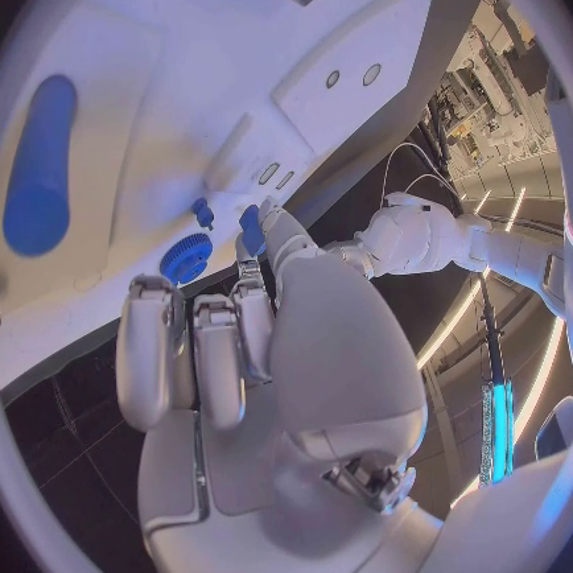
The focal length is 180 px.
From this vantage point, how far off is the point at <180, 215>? ~0.128 meters
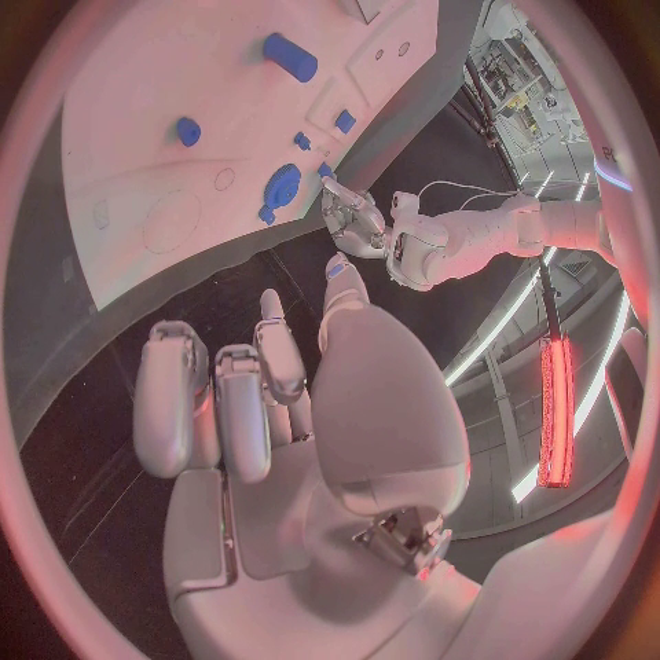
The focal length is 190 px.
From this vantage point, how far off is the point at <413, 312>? ~1.031 meters
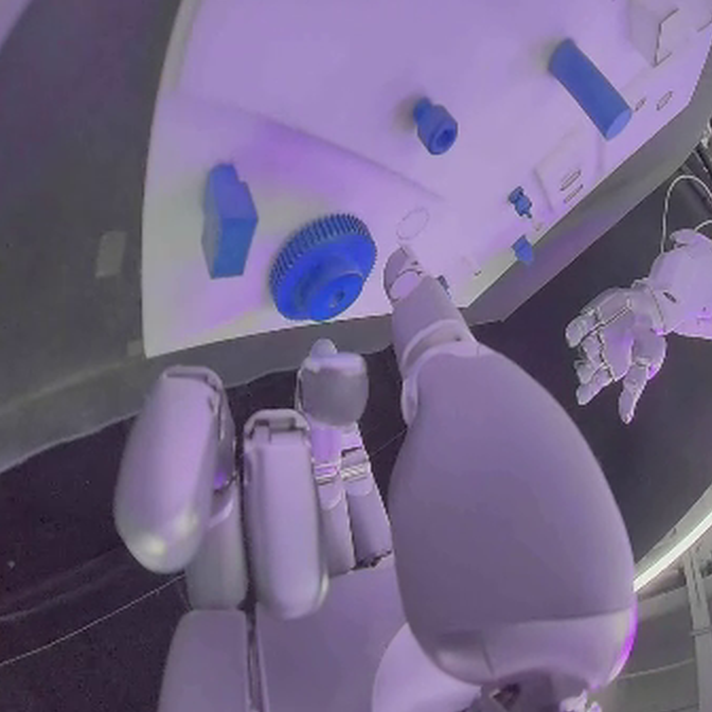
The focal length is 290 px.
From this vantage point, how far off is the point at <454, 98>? ~0.096 meters
